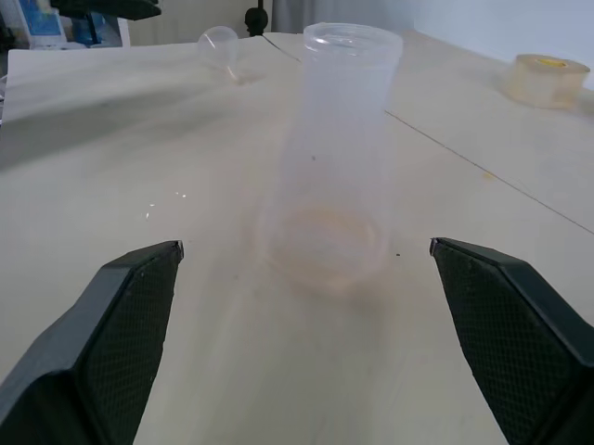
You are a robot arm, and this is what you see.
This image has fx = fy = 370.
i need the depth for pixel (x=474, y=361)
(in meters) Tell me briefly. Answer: Pixel (x=474, y=361) lies at roughly 0.080 meters from the camera.
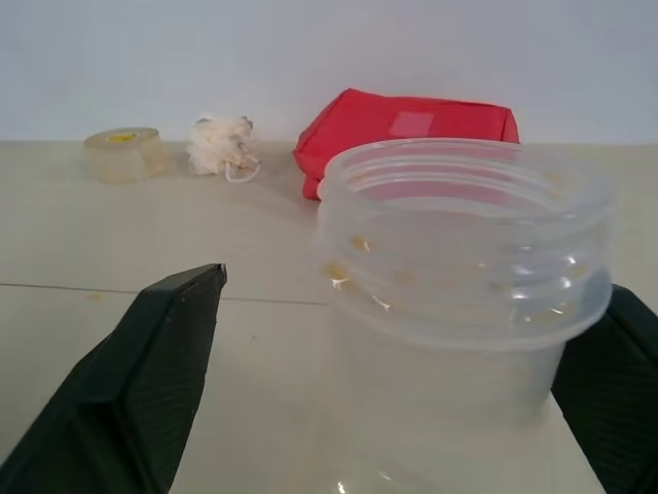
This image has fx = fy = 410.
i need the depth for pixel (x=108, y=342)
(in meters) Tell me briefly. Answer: Pixel (x=108, y=342) lies at roughly 0.063 meters from the camera.
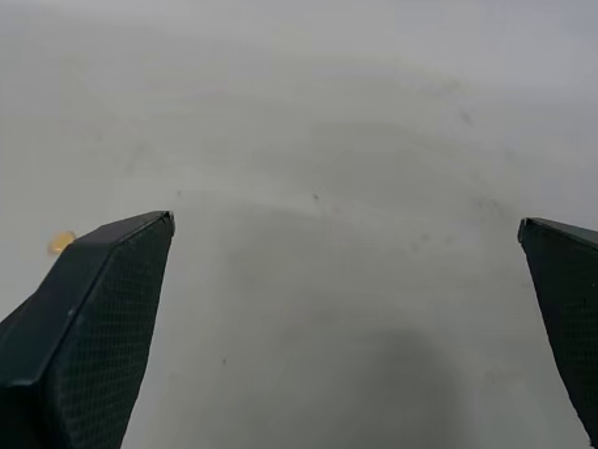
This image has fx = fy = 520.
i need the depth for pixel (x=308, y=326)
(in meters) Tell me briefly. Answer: Pixel (x=308, y=326) lies at roughly 0.107 meters from the camera.
